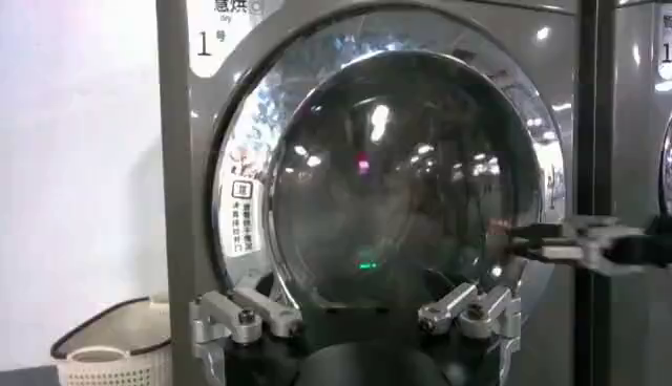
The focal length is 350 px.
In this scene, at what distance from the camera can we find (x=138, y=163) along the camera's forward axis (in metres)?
1.207

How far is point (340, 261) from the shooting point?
1.760 feet

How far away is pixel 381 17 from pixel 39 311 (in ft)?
4.590

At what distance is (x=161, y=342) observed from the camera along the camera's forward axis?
803 mm

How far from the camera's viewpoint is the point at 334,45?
478 mm

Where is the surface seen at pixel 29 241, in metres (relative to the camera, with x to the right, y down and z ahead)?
(-1.006, 0.160, 1.139)

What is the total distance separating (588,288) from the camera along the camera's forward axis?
1.926 feet

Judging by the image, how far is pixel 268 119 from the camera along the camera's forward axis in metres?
0.461

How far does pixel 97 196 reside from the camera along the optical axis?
118.1cm

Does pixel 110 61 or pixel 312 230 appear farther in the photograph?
pixel 110 61

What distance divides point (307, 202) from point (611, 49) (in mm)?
555

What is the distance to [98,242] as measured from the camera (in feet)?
3.886

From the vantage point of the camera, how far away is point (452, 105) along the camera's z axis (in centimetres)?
53.2

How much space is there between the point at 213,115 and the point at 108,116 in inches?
37.85

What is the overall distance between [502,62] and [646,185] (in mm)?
319

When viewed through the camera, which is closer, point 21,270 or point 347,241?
point 347,241

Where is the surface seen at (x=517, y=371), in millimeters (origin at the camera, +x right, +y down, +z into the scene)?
(301, 293, 564)

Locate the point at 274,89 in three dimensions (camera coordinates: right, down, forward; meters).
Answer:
(-0.079, -0.138, 0.461)

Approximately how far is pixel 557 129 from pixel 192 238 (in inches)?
23.38

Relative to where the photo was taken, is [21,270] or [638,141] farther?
[21,270]

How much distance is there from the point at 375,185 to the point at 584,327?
444 millimetres
